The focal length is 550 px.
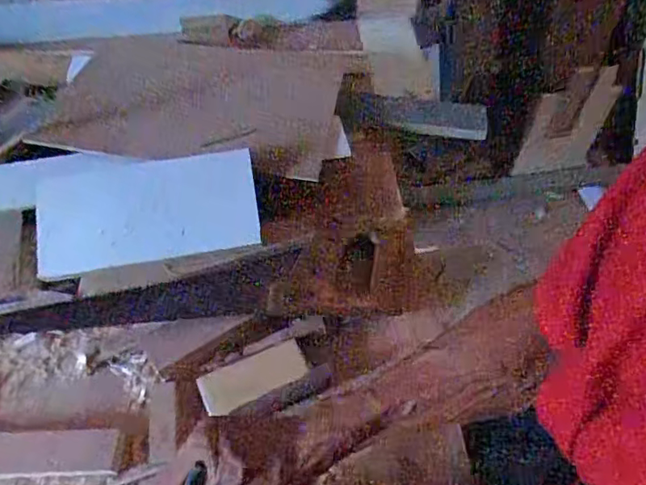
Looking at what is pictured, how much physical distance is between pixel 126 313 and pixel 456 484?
0.34 meters

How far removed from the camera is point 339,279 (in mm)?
600

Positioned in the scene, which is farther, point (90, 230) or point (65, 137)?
point (65, 137)

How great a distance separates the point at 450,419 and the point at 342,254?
26.8 centimetres

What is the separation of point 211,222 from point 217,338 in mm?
127

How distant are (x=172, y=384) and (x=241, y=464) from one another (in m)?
0.17

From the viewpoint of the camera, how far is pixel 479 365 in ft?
1.23

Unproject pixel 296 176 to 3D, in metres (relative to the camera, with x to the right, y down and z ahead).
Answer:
(-0.029, -0.075, 0.630)

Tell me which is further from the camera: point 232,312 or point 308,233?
point 308,233

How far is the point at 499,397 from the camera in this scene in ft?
1.22

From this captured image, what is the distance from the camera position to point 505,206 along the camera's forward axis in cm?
59.8

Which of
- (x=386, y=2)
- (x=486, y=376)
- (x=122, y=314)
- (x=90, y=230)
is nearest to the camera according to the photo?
(x=486, y=376)

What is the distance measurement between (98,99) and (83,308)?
41.7cm

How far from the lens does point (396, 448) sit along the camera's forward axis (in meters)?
0.39

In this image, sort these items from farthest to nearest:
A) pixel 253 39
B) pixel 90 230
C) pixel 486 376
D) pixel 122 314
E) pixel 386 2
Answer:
pixel 253 39, pixel 386 2, pixel 90 230, pixel 122 314, pixel 486 376

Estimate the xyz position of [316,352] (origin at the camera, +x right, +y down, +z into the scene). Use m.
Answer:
(-0.006, 0.111, 0.559)

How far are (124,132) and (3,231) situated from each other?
30.9cm

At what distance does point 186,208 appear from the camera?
0.60m

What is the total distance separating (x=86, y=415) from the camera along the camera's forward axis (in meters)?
0.55

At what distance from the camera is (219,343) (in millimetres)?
551

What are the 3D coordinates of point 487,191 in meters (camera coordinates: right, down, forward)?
(0.186, -0.057, 0.603)

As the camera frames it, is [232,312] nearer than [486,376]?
No

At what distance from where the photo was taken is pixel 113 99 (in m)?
0.85
